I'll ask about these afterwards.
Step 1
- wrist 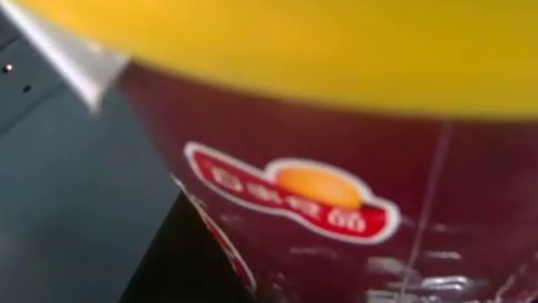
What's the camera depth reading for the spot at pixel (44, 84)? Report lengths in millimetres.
365 millimeters
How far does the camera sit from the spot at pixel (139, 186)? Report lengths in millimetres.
338 millimeters
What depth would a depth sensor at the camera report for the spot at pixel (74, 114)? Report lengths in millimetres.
367 millimeters
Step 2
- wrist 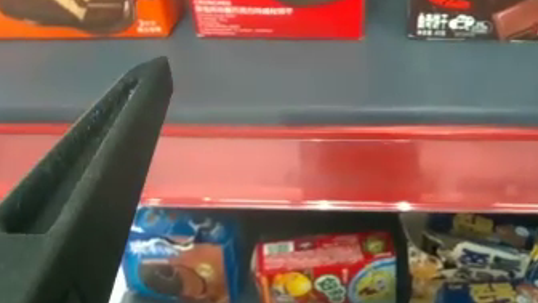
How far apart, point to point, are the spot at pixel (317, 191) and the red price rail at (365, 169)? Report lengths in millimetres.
26 millimeters
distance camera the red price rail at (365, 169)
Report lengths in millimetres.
251 millimeters
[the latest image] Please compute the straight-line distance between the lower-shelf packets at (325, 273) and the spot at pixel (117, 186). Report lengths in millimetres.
493 millimeters
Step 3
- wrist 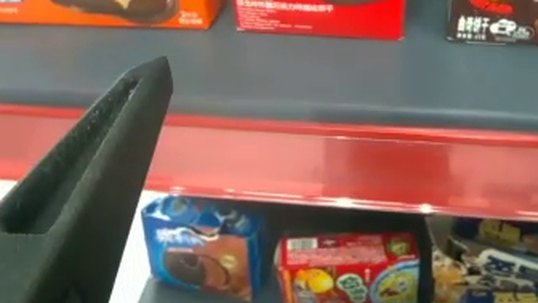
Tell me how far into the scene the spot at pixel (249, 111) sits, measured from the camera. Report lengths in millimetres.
262 millimeters
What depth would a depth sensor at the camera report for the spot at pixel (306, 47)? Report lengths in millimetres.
292 millimeters
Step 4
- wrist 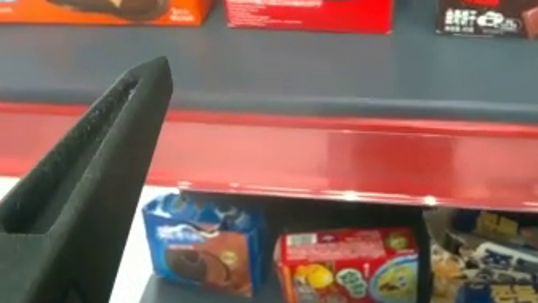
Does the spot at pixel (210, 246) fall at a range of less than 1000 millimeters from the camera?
Yes
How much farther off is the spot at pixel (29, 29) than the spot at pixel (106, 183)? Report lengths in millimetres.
239 millimeters
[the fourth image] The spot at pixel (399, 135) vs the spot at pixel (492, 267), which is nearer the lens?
The spot at pixel (399, 135)
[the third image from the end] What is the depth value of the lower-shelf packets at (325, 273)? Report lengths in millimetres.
572 millimeters
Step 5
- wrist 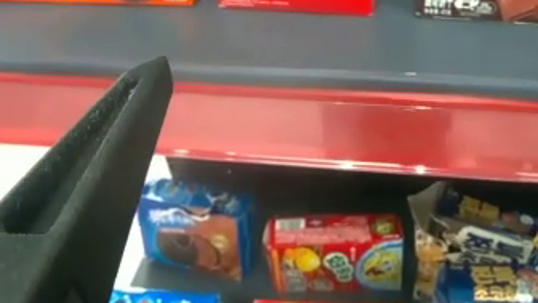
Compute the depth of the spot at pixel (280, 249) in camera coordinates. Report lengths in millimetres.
598 millimeters
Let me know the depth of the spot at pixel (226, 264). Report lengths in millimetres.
655 millimeters
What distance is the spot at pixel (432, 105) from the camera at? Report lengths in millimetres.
257 millimeters
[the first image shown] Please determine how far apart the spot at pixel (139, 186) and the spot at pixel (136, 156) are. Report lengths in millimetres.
21 millimeters
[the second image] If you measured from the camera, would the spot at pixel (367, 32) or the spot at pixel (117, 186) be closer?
The spot at pixel (117, 186)
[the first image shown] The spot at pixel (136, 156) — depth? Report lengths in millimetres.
348 millimeters
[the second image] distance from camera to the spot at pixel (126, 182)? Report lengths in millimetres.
108 millimeters
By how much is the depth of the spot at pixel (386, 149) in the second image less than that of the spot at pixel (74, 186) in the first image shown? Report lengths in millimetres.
97 millimeters
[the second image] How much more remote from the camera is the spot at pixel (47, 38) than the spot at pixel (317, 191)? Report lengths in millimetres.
66 millimeters
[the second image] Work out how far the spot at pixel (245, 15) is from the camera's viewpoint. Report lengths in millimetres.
292 millimeters
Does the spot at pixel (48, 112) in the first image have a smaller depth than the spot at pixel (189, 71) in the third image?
No
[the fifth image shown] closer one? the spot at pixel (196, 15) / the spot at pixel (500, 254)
The spot at pixel (196, 15)
